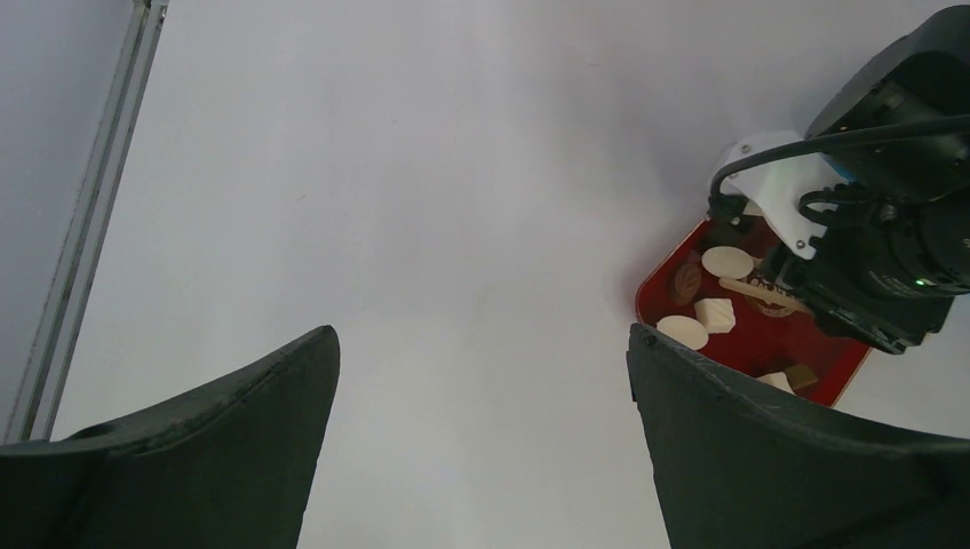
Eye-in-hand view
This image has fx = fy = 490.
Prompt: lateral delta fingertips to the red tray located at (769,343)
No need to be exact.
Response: right: 24 centimetres

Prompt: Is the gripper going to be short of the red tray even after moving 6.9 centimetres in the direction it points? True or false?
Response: true

